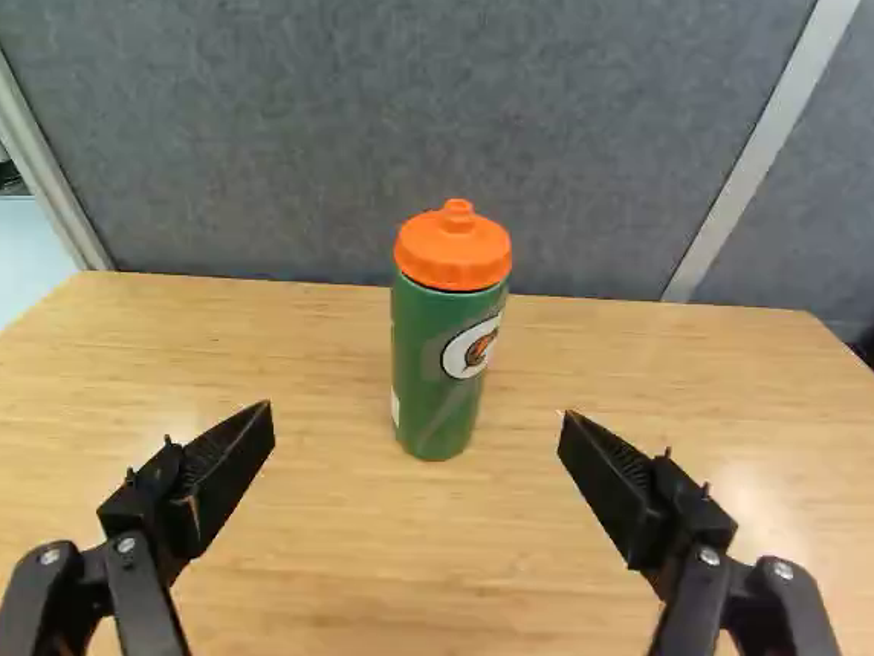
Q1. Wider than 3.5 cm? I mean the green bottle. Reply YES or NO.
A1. YES

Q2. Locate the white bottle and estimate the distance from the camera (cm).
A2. This photo doesn't show any white bottle.

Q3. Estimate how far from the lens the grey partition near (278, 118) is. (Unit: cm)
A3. The range from the camera to the grey partition near (278, 118) is 40.3 cm.

